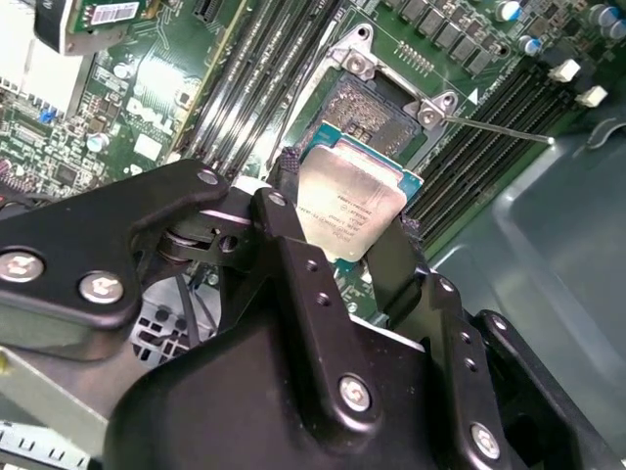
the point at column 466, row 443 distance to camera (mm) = 65
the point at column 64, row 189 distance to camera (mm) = 239
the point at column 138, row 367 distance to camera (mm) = 64
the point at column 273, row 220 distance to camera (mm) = 100
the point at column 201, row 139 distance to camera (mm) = 214
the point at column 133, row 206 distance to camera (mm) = 82
